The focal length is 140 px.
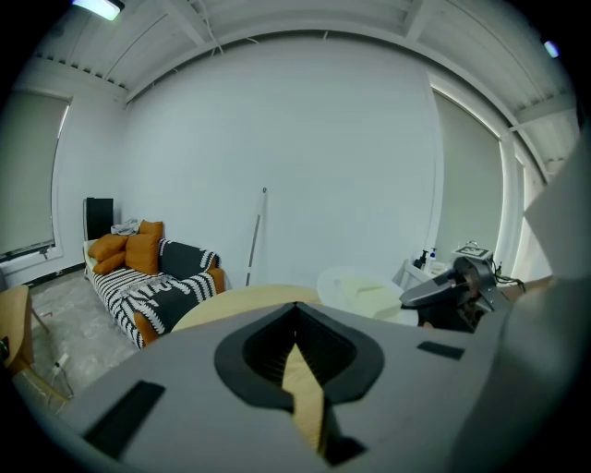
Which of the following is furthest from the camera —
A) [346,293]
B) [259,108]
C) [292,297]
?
[259,108]

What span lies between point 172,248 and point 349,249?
1.411 metres

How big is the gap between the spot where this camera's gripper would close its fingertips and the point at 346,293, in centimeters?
8.9

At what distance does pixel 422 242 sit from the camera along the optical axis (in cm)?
76.8

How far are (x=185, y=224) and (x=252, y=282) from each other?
29.31 inches

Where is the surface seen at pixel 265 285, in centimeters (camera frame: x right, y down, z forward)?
(-12.8, 21.0, 57.1)

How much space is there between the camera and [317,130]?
0.742 metres

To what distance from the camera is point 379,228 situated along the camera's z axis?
79.8 centimetres

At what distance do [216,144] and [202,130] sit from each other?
22.6 centimetres

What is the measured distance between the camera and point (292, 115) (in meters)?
0.740

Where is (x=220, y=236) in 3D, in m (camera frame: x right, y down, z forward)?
(-0.553, 0.006, 0.953)

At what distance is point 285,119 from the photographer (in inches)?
29.54

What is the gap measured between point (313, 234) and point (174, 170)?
4.221 feet

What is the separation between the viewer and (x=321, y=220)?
32.99 inches

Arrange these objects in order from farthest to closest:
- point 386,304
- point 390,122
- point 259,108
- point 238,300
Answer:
point 259,108
point 390,122
point 238,300
point 386,304

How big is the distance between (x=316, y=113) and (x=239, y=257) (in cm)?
111.2

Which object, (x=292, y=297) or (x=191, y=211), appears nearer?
(x=292, y=297)

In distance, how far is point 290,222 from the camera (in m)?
0.866

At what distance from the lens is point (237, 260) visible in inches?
38.06

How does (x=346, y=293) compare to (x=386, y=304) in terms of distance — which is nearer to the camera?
(x=386, y=304)

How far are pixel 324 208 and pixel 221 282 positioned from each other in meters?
0.900

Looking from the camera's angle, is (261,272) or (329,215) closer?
(329,215)

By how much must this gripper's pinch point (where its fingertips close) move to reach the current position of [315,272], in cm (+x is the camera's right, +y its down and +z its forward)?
(12.4, 19.2, 79.2)

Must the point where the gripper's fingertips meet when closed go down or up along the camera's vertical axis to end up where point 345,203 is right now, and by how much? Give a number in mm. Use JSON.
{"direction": "up", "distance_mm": 249}

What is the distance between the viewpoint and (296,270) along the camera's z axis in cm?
91.6

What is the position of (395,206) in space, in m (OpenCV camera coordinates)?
(0.632, -0.187, 0.760)

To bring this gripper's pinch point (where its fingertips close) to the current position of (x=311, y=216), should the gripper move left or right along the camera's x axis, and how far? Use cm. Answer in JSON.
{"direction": "right", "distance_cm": 9.1}
